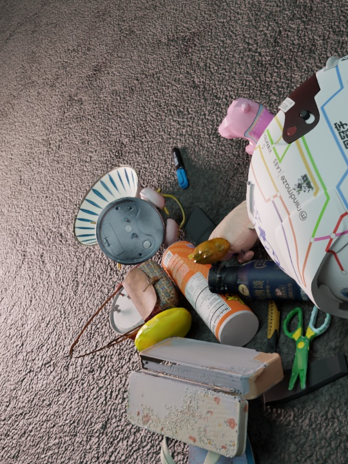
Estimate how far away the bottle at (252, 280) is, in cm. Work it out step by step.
Opposite edges: (210, 290), (305, 292)
Physical span parallel to the image plane ≈ 13.1 cm
Span in the image = √((305 - 210)² + (292 - 290)²) = 95 px
Focal length ≈ 590 px
Depth = focal length · physical span / span in the image = 590 · 13.1 / 95 = 81.4 cm
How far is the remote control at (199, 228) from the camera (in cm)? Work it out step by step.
Opposite edges: (202, 210), (185, 239)
Physical span parallel to the image plane ≈ 5.8 cm
Span in the image = √((202 - 185)² + (239 - 210)²) = 34 px
Depth = focal length · physical span / span in the image = 590 · 5.8 / 34 = 100.6 cm
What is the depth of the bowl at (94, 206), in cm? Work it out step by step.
Opposite edges: (134, 170), (76, 237)
Physical span parallel to the image plane ≈ 17.4 cm
Span in the image = √((134 - 76)² + (237 - 170)²) = 89 px
Depth = focal length · physical span / span in the image = 590 · 17.4 / 89 = 115.3 cm
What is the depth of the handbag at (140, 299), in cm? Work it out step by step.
Opposite edges: (68, 355), (170, 278)
Physical span parallel to the image plane ≈ 19.8 cm
Span in the image = √((170 - 68)² + (355 - 278)²) = 128 px
Depth = focal length · physical span / span in the image = 590 · 19.8 / 128 = 91.3 cm
